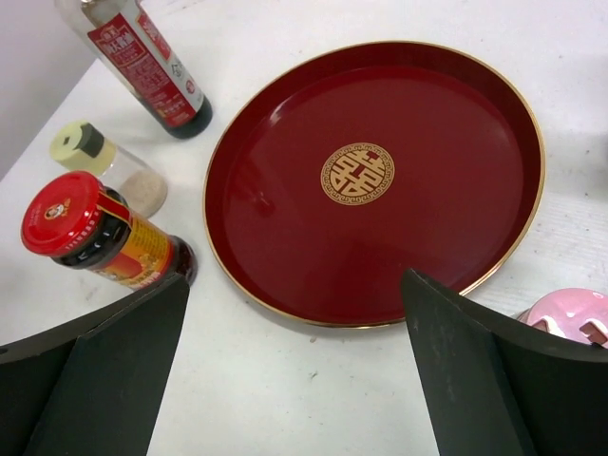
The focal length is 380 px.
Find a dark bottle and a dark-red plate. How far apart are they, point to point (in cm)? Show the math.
Dark bottle: pixel (142, 62), depth ≈ 35.8 cm
Dark-red plate: pixel (285, 237), depth ≈ 34.7 cm
Difference in the image plane ≈ 21.9 cm
Depth difference = 35.8 − 34.7 = 1.1 cm
Total distance = √(difference in the image plane² + depth difference²) = √(21.9² + 1.1²) = 21.9 cm
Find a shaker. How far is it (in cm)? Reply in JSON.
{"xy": [101, 161], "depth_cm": 34.8}
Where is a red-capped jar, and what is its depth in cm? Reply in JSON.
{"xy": [90, 228], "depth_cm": 24.9}
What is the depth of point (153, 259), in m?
0.306
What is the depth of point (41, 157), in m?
0.533
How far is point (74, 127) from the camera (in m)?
0.347
